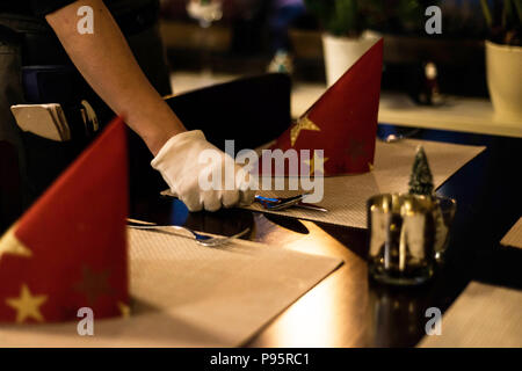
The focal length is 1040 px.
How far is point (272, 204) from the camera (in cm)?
125.6
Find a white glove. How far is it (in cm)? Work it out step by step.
Position in the image: (196, 171)
Endpoints: (161, 148), (252, 202)
Size in pixels = sqrt((252 - 161)^2 + (202 - 148)^2) = 106 px
True size: about 12.5 cm
Depth = focal length * true size / size in pixels = 1040 * 12.5 / 106 = 122.6 cm
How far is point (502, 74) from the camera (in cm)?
181.5
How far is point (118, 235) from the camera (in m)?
0.982
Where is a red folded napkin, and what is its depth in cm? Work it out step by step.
Position in the image: (339, 123)
Endpoints: (301, 174), (382, 39)
Size in pixels = sqrt((382 - 301)^2 + (174 - 39)^2) = 157 px
True size: about 20.9 cm
Depth = focal length * true size / size in pixels = 1040 * 20.9 / 157 = 138.4 cm
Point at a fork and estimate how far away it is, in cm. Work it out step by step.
Position in the image: (195, 234)
Endpoints: (128, 224), (246, 233)
Size in pixels = sqrt((246 - 128)^2 + (233 - 224)^2) = 118 px
True size: about 13.1 cm
Depth = focal length * true size / size in pixels = 1040 * 13.1 / 118 = 115.5 cm
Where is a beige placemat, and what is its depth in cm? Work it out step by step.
Position in the image: (379, 181)
Endpoints: (252, 209), (484, 148)
Size in pixels = sqrt((484 - 252)^2 + (209 - 148)^2) = 240 px
True size: about 31.6 cm
Depth = focal length * true size / size in pixels = 1040 * 31.6 / 240 = 136.9 cm
